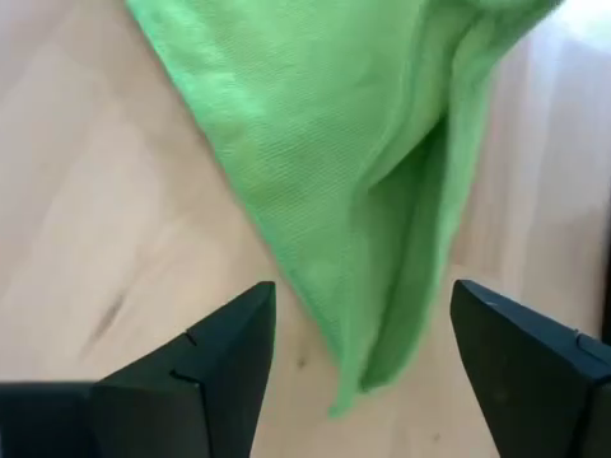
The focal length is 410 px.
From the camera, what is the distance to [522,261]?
0.215 metres

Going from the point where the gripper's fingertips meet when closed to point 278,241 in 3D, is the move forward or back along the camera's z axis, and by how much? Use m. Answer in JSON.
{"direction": "forward", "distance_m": 0.095}

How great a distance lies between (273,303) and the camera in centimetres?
10.4

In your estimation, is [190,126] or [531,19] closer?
[531,19]

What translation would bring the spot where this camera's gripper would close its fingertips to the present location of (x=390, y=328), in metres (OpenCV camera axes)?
(0.021, 0.021, 0.060)

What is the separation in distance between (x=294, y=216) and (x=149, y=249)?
0.233ft

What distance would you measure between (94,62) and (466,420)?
10.34 inches

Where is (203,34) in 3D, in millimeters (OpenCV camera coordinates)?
(-59, -111, 238)

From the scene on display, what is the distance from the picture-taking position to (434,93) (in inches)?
5.00

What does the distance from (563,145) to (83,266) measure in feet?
0.885

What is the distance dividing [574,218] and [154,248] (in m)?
0.226

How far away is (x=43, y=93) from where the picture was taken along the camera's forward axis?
0.711 feet

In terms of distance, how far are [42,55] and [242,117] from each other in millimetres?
111

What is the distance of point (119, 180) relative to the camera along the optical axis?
0.676 feet

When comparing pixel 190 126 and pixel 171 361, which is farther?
pixel 190 126

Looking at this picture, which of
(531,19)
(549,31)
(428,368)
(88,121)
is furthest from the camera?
(549,31)

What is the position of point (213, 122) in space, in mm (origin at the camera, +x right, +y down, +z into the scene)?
(-48, -56, 219)

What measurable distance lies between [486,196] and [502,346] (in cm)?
16.5

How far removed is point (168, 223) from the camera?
0.662 feet

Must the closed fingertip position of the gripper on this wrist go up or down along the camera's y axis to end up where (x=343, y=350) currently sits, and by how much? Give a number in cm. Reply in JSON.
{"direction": "down", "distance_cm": 3.3}

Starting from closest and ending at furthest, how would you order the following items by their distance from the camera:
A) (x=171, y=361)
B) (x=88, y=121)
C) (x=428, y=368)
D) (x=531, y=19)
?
(x=171, y=361)
(x=531, y=19)
(x=428, y=368)
(x=88, y=121)

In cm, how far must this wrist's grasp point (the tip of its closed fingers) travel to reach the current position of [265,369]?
2.9

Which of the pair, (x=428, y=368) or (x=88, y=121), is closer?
(x=428, y=368)

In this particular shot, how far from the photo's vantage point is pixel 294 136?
0.222m

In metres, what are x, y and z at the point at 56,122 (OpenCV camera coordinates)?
(-0.126, -0.054, 0.212)

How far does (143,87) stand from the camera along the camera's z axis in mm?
224

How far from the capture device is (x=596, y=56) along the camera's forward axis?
0.266 metres
